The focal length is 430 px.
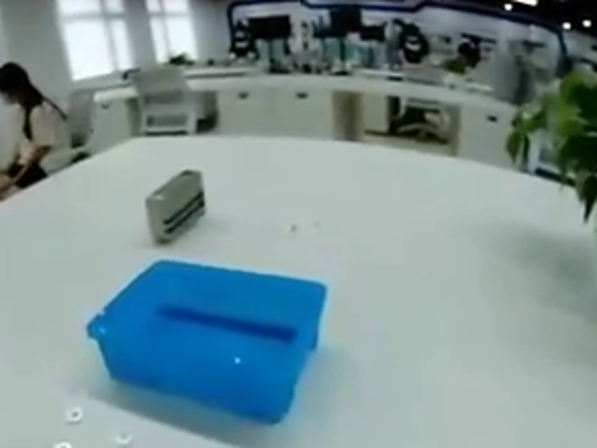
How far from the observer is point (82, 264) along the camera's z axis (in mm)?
503

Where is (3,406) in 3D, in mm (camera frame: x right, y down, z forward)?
(-242, 144, 273)

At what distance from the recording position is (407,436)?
0.279 m

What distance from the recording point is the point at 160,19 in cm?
640.6

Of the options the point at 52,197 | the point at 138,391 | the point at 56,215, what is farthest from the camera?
the point at 52,197

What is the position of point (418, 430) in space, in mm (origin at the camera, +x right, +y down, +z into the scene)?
(95, 141, 284)

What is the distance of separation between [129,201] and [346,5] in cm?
557.5

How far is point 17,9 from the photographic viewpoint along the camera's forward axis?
3.241 metres

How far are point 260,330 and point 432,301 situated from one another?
0.620 ft

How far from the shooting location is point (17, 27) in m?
3.285

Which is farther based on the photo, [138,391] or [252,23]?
[252,23]

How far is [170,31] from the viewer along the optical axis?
654.0 cm

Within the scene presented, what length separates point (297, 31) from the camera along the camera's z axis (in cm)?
562.9

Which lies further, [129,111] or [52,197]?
[129,111]

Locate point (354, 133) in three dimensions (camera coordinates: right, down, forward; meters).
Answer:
(0.460, -0.710, 3.348)

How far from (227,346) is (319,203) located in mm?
367

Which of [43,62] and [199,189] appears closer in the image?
[199,189]

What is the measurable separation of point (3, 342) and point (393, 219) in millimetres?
536

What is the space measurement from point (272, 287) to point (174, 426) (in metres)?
0.145

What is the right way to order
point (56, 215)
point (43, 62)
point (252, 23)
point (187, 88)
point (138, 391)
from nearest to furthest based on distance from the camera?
point (138, 391)
point (56, 215)
point (187, 88)
point (43, 62)
point (252, 23)

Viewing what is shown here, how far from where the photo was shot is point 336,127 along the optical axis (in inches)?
111.74

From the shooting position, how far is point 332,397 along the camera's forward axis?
1.020ft

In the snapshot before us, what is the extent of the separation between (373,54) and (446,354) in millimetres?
5673
